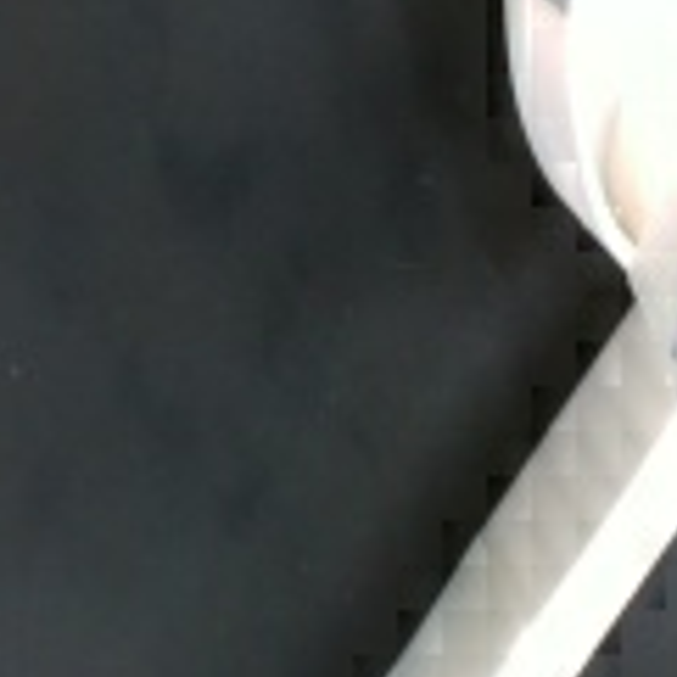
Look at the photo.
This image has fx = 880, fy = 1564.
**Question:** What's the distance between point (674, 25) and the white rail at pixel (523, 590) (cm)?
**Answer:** around 9.5 cm

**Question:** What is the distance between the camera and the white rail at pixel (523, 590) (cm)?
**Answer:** around 25.4 cm

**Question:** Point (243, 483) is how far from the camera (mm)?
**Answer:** around 239 mm

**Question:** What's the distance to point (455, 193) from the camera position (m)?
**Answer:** around 0.238 m

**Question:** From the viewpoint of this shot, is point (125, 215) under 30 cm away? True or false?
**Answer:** true

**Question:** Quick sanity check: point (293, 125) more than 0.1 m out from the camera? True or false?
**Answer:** true

